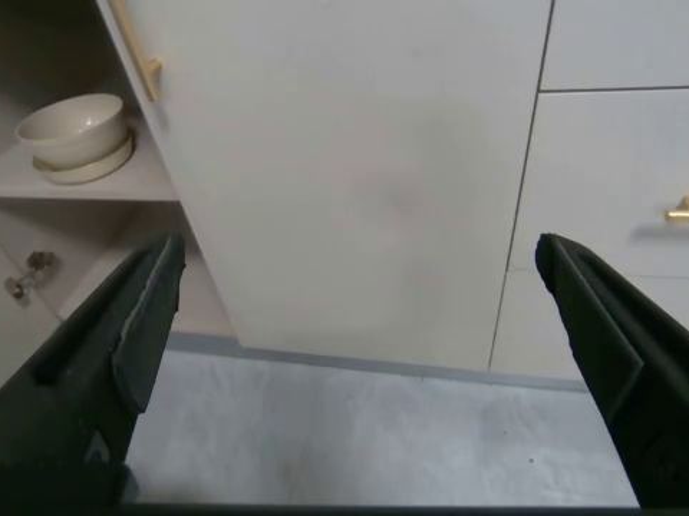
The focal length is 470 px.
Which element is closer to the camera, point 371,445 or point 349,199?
point 349,199

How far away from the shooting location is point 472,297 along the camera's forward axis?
62.5cm

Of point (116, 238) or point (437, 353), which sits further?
point (116, 238)

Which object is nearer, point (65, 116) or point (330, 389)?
point (65, 116)

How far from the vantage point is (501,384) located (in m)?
0.81

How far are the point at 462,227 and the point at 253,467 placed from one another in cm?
52.6

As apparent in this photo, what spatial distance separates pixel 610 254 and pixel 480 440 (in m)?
0.37

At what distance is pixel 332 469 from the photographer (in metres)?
0.75

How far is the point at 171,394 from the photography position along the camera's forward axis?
0.88 m

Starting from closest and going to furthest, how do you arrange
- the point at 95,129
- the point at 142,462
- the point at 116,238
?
the point at 95,129 < the point at 142,462 < the point at 116,238

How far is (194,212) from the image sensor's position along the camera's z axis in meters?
0.60

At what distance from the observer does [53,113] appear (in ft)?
2.26

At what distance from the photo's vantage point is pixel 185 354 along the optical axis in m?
0.94

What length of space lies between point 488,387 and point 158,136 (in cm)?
64.8

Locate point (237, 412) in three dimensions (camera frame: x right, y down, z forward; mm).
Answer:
(-193, 276, 841)

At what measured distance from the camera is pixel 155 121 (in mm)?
511

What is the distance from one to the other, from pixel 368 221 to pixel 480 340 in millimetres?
261

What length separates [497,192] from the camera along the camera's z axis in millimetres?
509

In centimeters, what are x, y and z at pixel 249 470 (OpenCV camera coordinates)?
(-15.7, 34.9, 76.8)

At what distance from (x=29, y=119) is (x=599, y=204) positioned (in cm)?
75.2

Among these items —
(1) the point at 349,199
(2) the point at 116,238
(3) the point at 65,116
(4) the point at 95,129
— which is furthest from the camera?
(2) the point at 116,238

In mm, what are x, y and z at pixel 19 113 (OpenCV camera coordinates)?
(-556, -247, 783)

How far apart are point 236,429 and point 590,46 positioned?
747 mm
